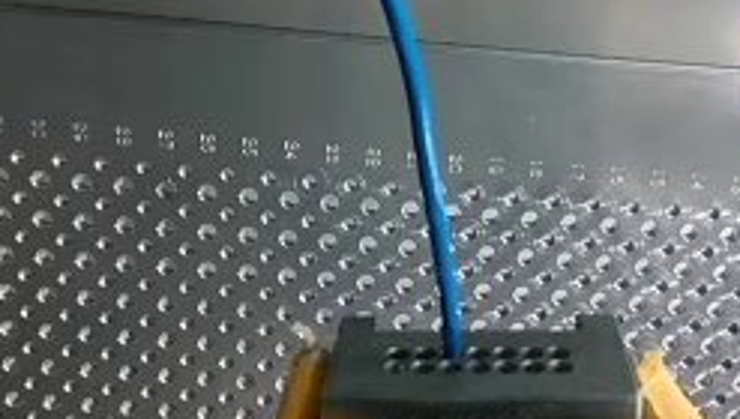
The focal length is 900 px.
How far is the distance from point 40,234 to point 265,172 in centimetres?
11.7

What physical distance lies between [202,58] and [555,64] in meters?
0.166

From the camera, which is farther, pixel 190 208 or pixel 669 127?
pixel 190 208

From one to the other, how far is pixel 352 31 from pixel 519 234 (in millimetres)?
127

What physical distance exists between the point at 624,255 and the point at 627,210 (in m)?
0.023

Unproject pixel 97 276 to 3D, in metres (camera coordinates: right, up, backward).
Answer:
(-0.136, -0.034, -0.471)

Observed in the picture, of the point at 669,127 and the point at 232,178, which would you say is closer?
the point at 669,127

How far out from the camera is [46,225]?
467 mm

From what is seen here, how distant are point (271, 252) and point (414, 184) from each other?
82 millimetres

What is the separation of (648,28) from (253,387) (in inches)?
10.62

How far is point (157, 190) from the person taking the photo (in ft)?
1.498

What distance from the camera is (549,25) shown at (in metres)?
0.418

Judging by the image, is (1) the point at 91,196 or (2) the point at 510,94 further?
(1) the point at 91,196

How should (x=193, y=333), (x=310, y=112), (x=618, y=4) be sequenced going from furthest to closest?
(x=193, y=333) > (x=310, y=112) > (x=618, y=4)

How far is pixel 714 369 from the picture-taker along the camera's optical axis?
0.454m

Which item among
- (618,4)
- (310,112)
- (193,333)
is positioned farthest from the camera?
(193,333)

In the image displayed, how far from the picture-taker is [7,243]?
47.1cm

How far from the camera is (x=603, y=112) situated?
42.6 centimetres

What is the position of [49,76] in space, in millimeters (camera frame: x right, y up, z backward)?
(-149, 62, -447)

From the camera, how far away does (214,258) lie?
18.24 inches

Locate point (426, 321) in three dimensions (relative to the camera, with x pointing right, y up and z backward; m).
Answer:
(0.029, -0.058, -0.462)

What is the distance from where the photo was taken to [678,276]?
44.3 centimetres

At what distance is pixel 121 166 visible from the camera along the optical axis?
455 mm
